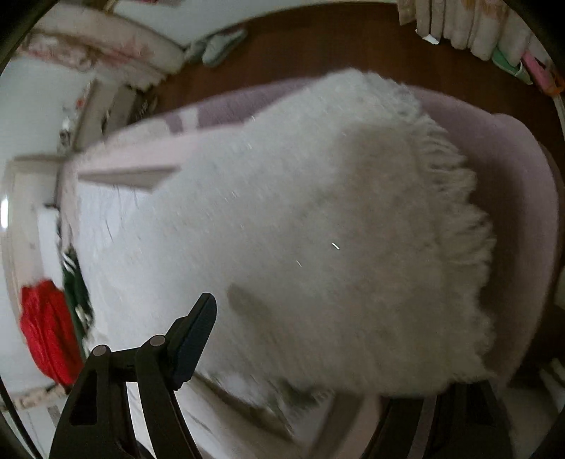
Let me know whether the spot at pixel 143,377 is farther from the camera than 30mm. yes
